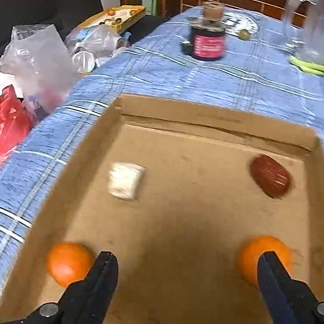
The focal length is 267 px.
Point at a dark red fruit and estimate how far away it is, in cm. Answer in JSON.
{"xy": [270, 175], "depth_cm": 21.6}
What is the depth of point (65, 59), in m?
0.61
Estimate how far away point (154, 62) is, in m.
0.34
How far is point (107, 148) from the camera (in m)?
0.25
